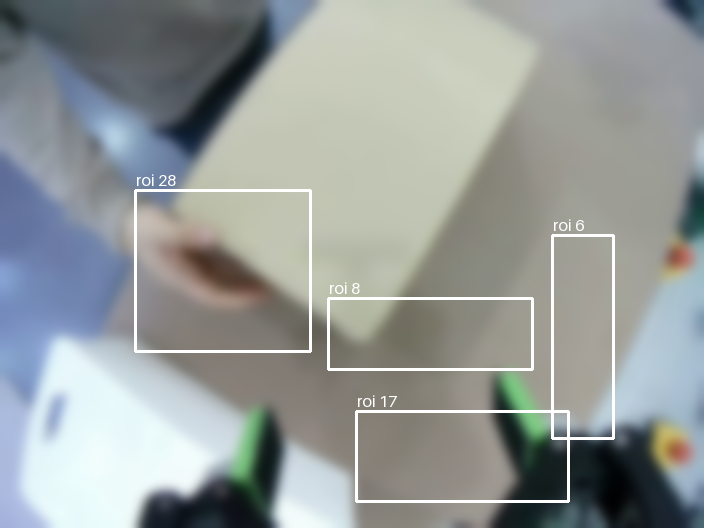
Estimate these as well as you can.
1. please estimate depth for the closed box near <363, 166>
13.0 in
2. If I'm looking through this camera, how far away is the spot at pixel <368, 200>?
12.9 in
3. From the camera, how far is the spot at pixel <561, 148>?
17.4 in
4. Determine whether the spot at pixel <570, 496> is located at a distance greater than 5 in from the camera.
no
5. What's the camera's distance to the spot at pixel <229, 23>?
18.8 in
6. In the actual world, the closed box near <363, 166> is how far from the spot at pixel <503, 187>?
8.0 in
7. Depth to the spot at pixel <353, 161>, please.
13.0 in
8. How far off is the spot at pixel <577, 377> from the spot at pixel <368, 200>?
13.6 in
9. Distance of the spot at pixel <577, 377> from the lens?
17.0 in
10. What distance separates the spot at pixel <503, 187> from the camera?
17.5 in
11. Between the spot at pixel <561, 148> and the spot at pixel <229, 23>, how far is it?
19.1 in
